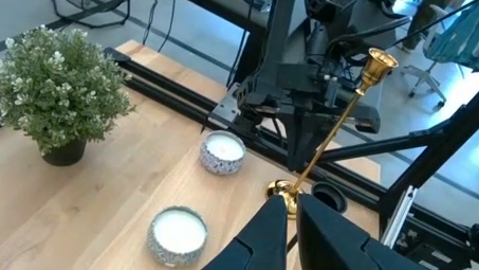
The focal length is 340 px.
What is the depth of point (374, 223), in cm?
74.3
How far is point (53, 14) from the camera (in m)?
2.393
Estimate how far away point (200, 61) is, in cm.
261.1
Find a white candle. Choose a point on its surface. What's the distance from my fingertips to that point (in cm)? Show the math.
Where the fingertips would meet: at (288, 206), depth ≈ 11.0 cm
White candle: at (180, 227), depth ≈ 36.8 cm
Ahead = object depth − fingertip depth = 36.8 − 11.0 = 25.8 cm
Right of the fingertips ≈ -9.2 cm
Down from the fingertips ≈ 6.8 cm
Straight-line distance = √(ahead² + right² + down²) = √(25.8² + (-9.2)² + 6.8²) = 28.2 cm
